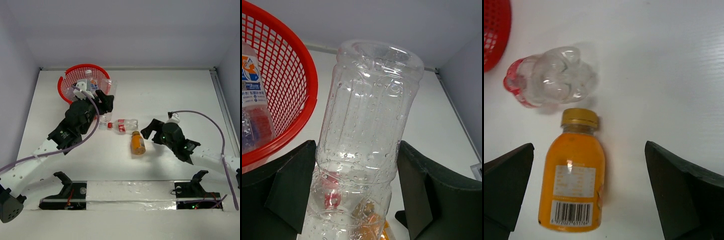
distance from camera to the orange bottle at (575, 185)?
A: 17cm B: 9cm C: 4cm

A

